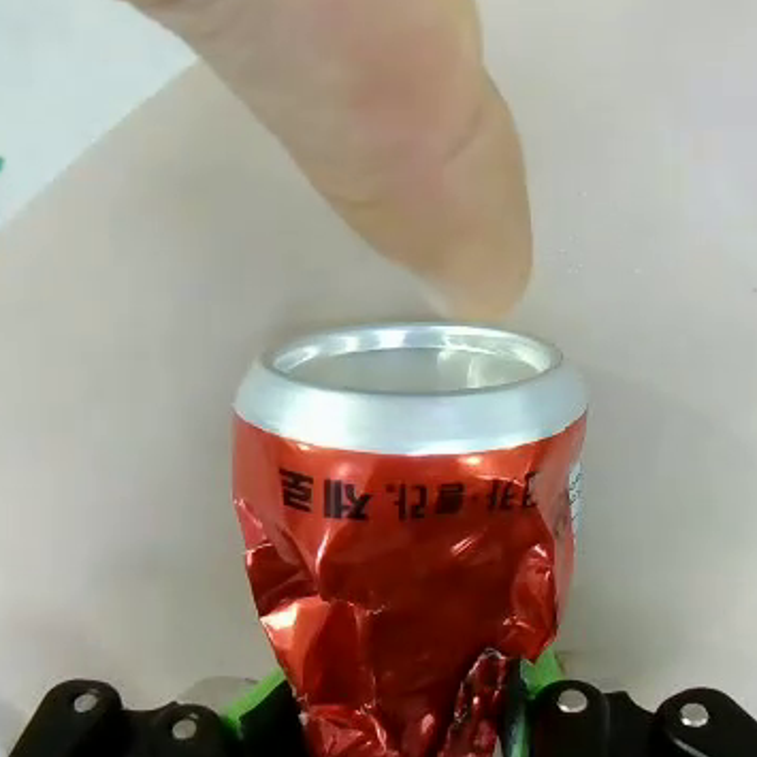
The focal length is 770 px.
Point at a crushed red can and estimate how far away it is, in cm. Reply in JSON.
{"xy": [408, 455], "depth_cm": 10.1}
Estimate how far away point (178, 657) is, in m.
0.165
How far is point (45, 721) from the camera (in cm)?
10.0
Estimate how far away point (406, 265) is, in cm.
14.2
